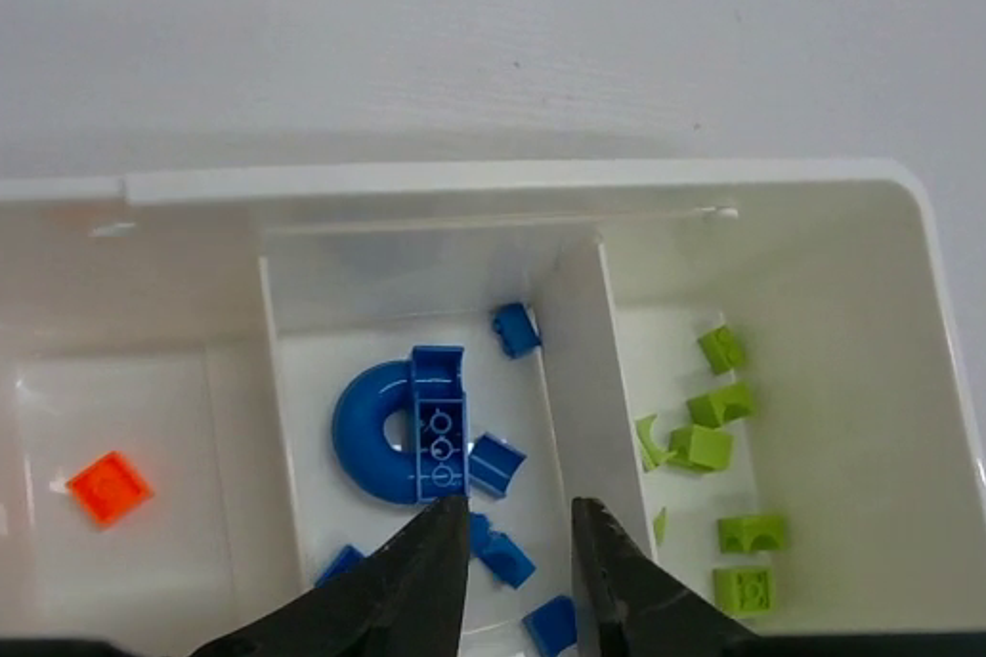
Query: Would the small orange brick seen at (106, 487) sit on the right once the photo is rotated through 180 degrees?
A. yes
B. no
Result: A
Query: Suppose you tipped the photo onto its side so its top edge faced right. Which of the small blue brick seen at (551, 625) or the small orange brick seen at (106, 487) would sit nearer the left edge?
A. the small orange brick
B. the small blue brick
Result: B
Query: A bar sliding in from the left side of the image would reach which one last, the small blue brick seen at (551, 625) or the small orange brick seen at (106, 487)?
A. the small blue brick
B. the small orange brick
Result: A
